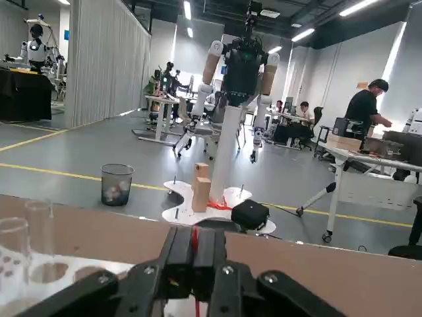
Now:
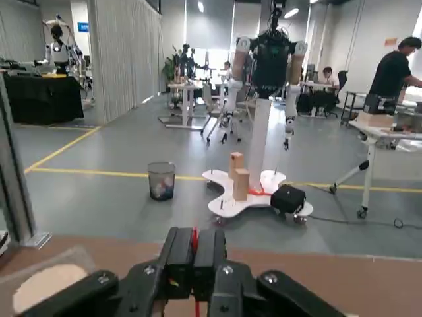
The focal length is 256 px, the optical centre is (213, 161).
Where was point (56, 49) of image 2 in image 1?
[33, 47]
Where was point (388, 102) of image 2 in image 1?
[356, 126]
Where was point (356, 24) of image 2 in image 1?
[332, 66]
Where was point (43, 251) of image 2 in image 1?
out of view
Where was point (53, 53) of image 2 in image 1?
[29, 51]
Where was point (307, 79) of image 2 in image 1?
[285, 111]
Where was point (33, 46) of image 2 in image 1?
[12, 45]
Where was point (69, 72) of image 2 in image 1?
[44, 73]
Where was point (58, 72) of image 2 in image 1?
[30, 70]
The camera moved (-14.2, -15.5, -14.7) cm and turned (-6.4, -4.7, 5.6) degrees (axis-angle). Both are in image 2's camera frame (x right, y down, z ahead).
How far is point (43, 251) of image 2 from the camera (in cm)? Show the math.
In image 1: out of view, so can't triangulate
Depth by eye ≈ 56.8 cm
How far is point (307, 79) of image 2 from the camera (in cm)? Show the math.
In image 1: (285, 111)
Lens distortion: small
Corrected for the turn = (285, 111) rotated by (6.4, 4.7, -5.6) degrees = (304, 70)
Disparity in y = 70 - 79 = -9 px, too small to triangulate
Depth by eye ≈ 634.9 cm
